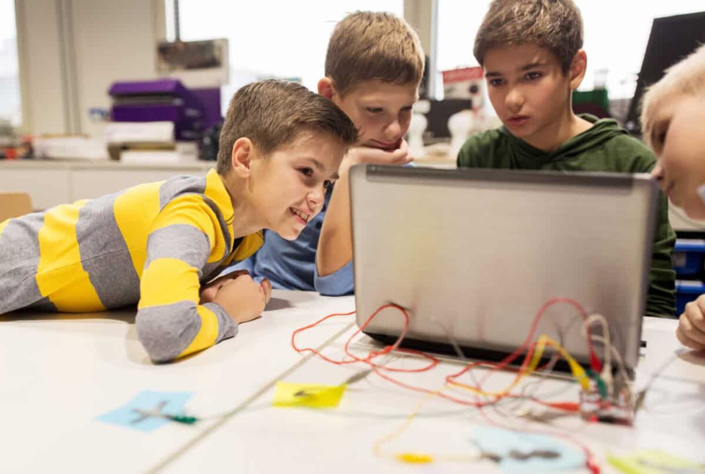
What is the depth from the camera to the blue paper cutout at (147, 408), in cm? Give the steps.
Edges: (98, 417), (187, 404)
Physical size across the line of sight ≈ 8.9 cm
Size in the image = sqrt((187 - 98)^2 + (417 - 404)^2) = 90 px
Focal length ≈ 520 px
Distance from the camera = focal length * physical size / size in the image = 520 * 8.9 / 90 = 51.4 cm
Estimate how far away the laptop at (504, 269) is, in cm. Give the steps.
Edges: (353, 248), (648, 275)
Physical size across the line of sight ≈ 31.9 cm
Size in the image = sqrt((648 - 353)^2 + (275 - 248)^2) = 296 px
Distance from the camera = focal length * physical size / size in the image = 520 * 31.9 / 296 = 56.0 cm
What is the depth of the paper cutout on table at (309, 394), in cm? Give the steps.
Edges: (274, 394), (342, 397)
Physical size across the line of sight ≈ 7.1 cm
Size in the image = sqrt((342 - 274)^2 + (397 - 394)^2) = 68 px
Distance from the camera = focal length * physical size / size in the image = 520 * 7.1 / 68 = 54.3 cm
